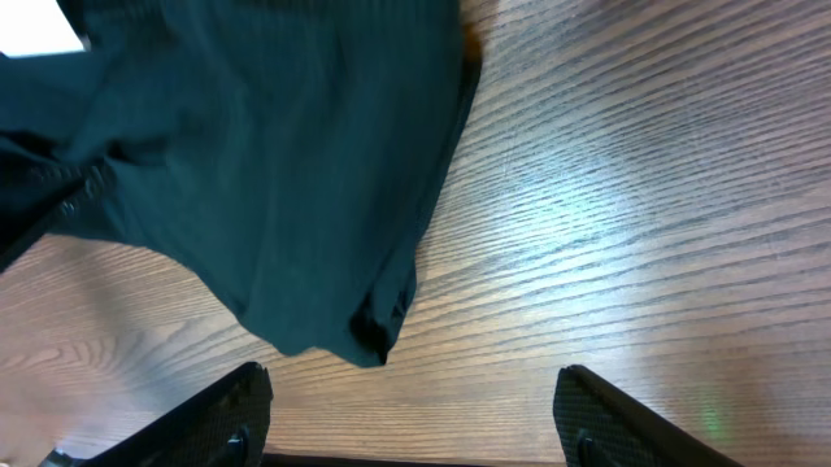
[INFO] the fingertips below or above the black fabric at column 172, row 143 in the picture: Below
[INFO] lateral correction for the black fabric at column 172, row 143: Left by 12.4 centimetres
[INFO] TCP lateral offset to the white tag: Left by 18.0 centimetres
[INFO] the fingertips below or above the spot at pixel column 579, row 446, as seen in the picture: Above
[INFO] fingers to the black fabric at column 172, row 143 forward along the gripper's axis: 14.1 centimetres
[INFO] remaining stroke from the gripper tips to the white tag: 14.7 centimetres
